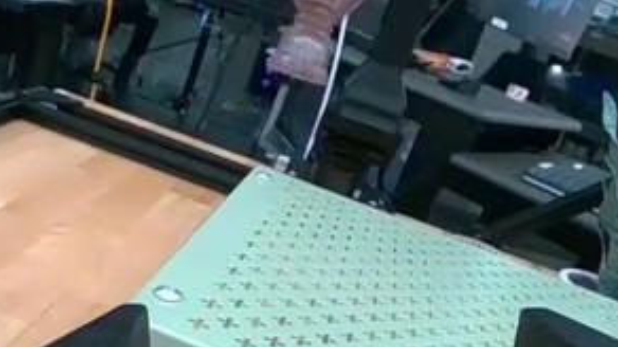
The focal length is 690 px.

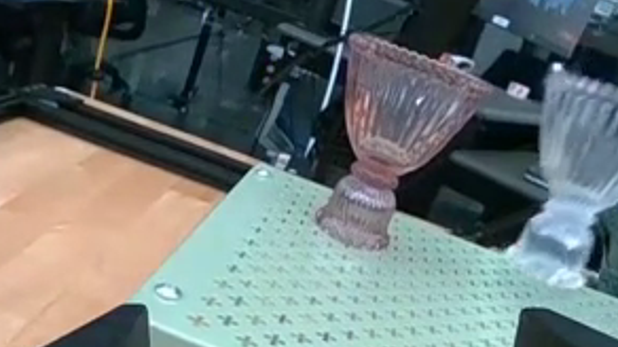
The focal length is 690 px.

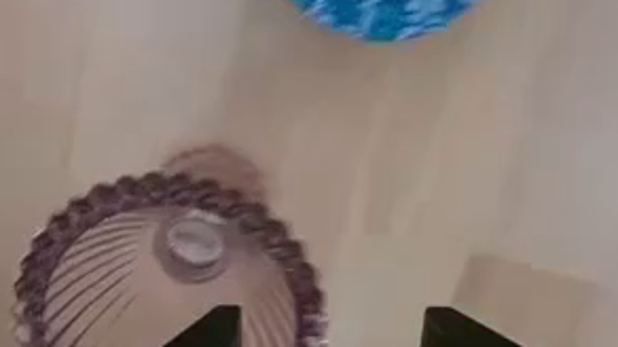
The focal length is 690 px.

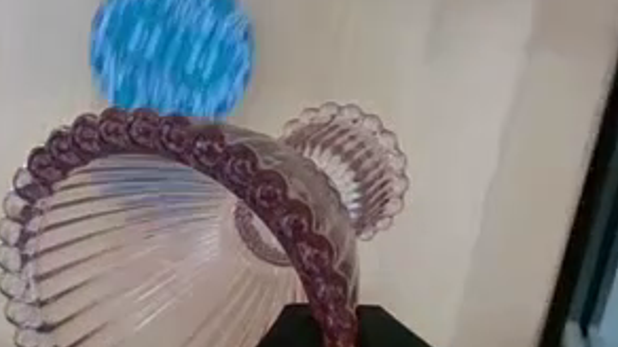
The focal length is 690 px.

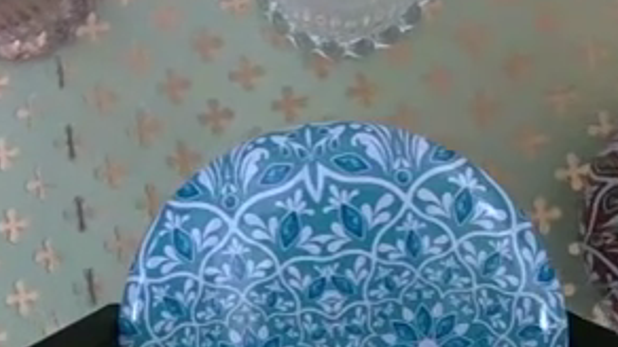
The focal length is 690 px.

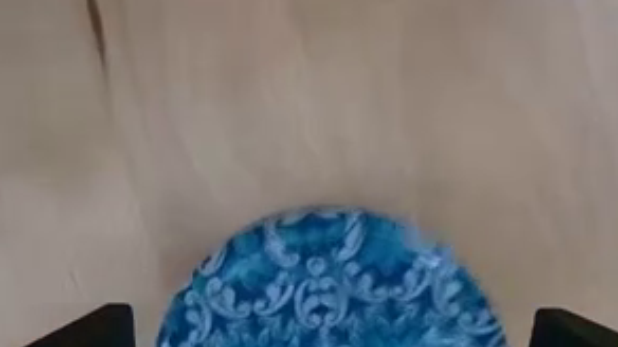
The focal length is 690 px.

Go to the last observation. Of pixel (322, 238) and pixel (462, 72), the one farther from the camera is pixel (462, 72).
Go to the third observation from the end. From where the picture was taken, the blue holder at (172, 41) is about ten inches away.
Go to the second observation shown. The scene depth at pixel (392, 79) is twelve inches.
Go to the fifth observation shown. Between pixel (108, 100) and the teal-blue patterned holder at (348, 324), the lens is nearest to the teal-blue patterned holder at (348, 324).
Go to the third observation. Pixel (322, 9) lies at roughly seven inches from the camera.
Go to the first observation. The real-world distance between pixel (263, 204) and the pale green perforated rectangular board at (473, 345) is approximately five inches.
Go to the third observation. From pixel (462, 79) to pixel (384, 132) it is one inch.
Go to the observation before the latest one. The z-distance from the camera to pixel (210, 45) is six inches.
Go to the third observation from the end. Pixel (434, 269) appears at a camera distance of thirteen inches.
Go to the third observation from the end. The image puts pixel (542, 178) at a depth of fourteen inches.
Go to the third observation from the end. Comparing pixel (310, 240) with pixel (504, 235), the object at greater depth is pixel (504, 235).
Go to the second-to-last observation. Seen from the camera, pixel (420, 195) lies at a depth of four inches.
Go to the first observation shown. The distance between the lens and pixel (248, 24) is one hundred seventeen inches.
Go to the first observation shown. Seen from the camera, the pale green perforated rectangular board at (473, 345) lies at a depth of eleven inches.
